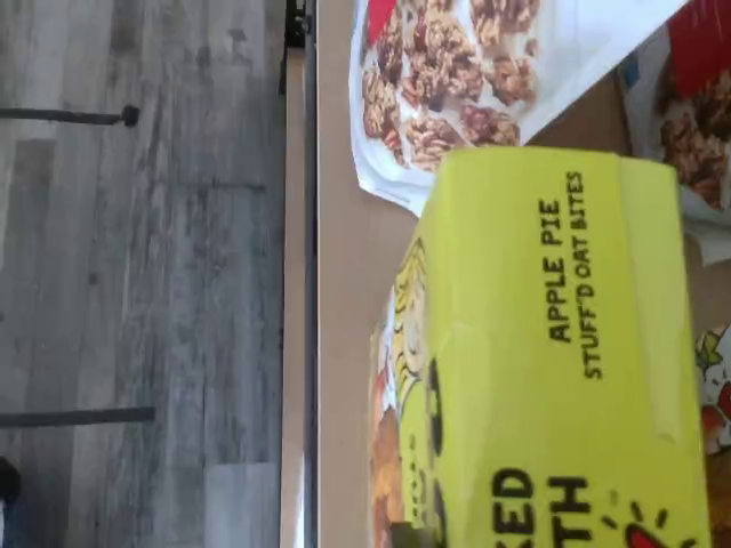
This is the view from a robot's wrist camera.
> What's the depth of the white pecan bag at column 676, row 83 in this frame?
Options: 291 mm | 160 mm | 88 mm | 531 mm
291 mm
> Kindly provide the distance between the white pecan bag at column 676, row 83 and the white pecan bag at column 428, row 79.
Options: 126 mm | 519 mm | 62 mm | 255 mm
126 mm
